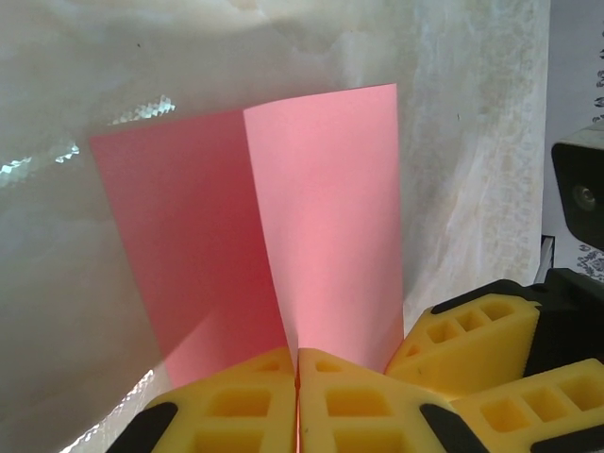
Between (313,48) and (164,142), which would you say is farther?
(313,48)

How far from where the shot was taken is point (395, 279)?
0.141 m

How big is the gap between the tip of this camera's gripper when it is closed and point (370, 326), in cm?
4.2

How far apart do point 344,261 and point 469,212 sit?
0.192 meters

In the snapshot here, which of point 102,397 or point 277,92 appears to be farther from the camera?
point 277,92

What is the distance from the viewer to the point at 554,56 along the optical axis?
1.563ft

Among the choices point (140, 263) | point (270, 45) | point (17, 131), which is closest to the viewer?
point (17, 131)

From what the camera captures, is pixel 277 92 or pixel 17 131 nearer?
pixel 17 131

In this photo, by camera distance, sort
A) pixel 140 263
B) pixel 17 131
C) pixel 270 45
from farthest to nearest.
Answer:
pixel 270 45 → pixel 140 263 → pixel 17 131

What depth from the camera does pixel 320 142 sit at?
0.311 ft

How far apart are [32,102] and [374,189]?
90mm

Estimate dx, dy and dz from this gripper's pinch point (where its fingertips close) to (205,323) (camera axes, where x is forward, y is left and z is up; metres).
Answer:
(0.000, 0.024, 0.011)

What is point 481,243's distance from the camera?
300 millimetres

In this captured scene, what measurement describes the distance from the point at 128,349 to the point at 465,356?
3.95 inches

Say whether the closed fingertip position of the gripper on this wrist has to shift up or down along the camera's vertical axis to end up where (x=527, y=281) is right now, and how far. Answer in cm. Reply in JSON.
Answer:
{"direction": "down", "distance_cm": 3.4}

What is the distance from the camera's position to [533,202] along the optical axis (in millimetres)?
446

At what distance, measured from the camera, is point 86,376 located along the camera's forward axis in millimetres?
81

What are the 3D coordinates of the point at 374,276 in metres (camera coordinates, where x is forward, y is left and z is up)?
(0.126, -0.027, -0.016)

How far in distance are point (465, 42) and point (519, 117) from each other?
6.40 inches

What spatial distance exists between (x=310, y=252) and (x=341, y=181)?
2.2 cm

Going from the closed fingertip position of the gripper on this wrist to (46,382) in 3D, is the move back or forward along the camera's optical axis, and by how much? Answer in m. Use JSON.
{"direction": "back", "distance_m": 0.018}

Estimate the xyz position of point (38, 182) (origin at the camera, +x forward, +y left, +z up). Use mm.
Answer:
(70, 49, 9)

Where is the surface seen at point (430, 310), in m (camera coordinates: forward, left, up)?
(0.144, -0.052, -0.031)

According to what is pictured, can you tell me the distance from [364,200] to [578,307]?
82 mm

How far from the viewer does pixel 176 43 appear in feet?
0.284

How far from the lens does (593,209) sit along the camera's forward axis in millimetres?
110

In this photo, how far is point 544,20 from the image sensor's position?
367mm
